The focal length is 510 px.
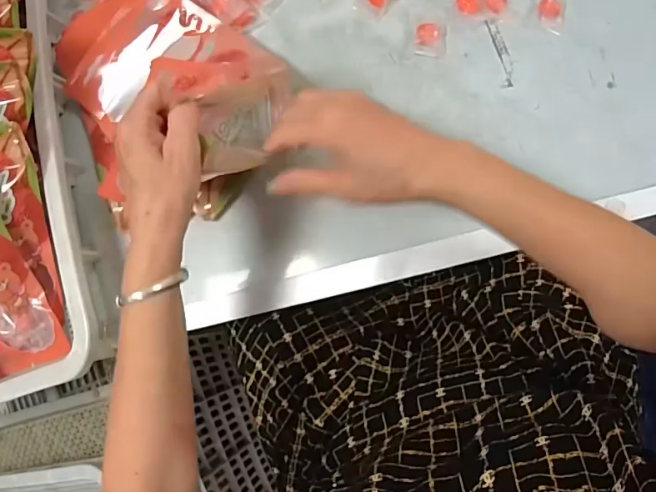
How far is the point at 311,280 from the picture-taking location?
455 millimetres

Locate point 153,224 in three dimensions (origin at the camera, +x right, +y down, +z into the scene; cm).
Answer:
(-11.2, -1.5, 31.6)

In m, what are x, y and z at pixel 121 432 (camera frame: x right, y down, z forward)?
(-0.140, 0.125, 0.310)

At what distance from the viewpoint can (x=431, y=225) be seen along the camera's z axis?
46.2 cm

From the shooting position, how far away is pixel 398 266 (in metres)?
0.434

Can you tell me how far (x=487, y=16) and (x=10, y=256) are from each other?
0.512 m

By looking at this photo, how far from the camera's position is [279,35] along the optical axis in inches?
18.72

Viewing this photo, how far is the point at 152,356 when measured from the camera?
31.9cm

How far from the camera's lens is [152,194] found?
0.316 m

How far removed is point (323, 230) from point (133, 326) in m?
0.199

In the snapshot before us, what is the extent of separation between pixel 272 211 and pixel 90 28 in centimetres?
30.2

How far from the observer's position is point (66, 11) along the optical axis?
1.843 feet

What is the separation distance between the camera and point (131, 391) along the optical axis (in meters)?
0.316

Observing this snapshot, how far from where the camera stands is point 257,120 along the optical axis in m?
0.420

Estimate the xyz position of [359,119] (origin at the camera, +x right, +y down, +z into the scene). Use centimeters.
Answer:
(1.9, -7.7, 30.7)
